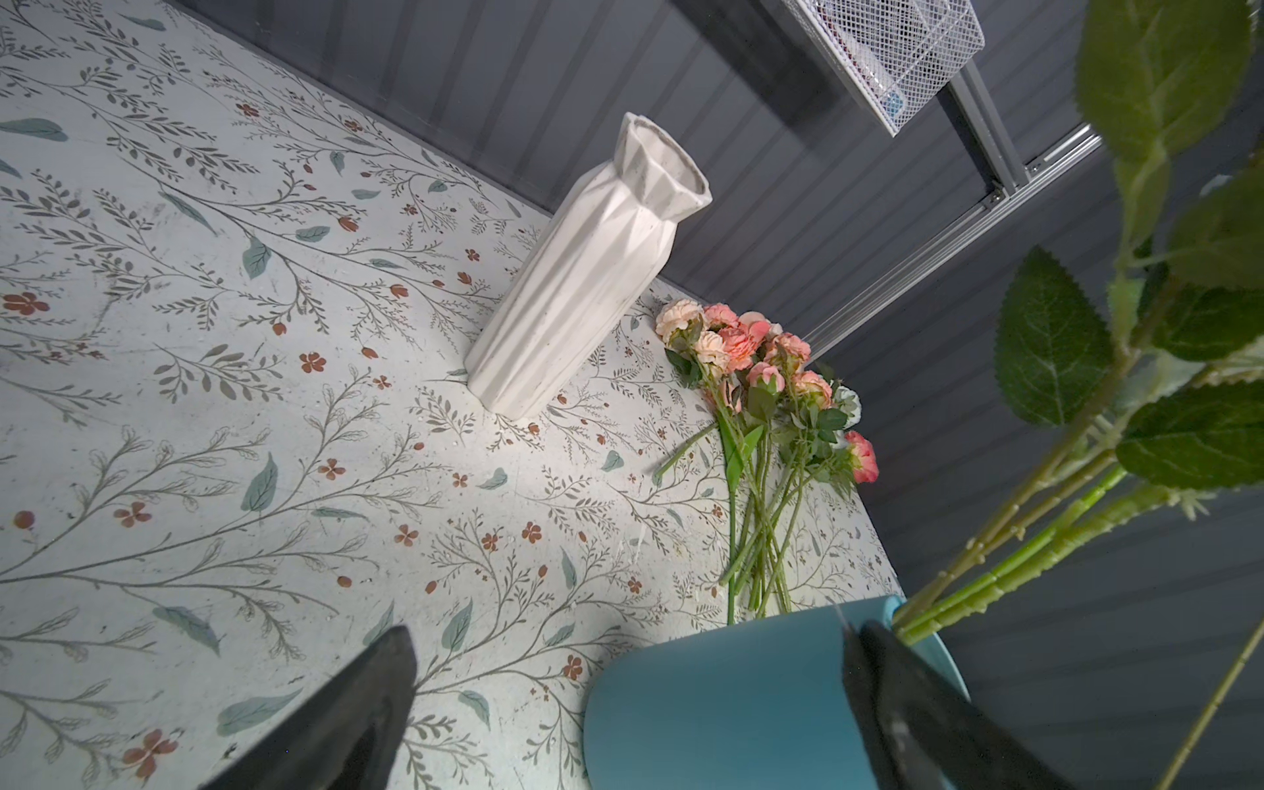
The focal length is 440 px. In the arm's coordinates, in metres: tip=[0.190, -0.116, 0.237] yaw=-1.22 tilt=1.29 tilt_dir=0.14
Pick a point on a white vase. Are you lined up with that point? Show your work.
White vase: pixel (599, 256)
Going straight down, the gripper lands at: (362, 769)
Offset right in the image ≈ 0.014 m
Offset up in the image ≈ 0.231 m
Image right, in the arm's axes = (cos(yaw), sin(yaw)) = (cos(-1.22), sin(-1.22)) = (0.344, -0.939)
Image up, in the arm's axes = (-sin(yaw), cos(yaw)) = (0.939, 0.344)
Move = offset right · image right + offset up · image up = 0.014 · (0.344, -0.939) + 0.231 · (0.939, 0.344) = (0.222, 0.066) m
Target = tip + move = (0.190, -0.116) + (0.222, 0.066) = (0.412, -0.050) m
Distance to move = √(0.222² + 0.066²) = 0.232 m
Lined up (within 0.02 m)? 0.232 ≥ 0.02, so no
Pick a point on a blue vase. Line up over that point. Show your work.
Blue vase: pixel (717, 709)
Going straight down, the gripper lands at: (362, 769)
Offset right in the image ≈ 0.133 m
Offset up in the image ≈ 0.018 m
Image right, in the arm's axes = (cos(yaw), sin(yaw)) = (cos(-1.22), sin(-1.22)) = (0.344, -0.939)
Image up, in the arm's axes = (-sin(yaw), cos(yaw)) = (0.939, 0.344)
Move = offset right · image right + offset up · image up = 0.133 · (0.344, -0.939) + 0.018 · (0.939, 0.344) = (0.063, -0.119) m
Target = tip + move = (0.190, -0.116) + (0.063, -0.119) = (0.253, -0.235) m
Distance to move = √(0.063² + (-0.119)²) = 0.135 m
Lined up to begin with (within 0.02 m)? 0.135 ≥ 0.02, so no
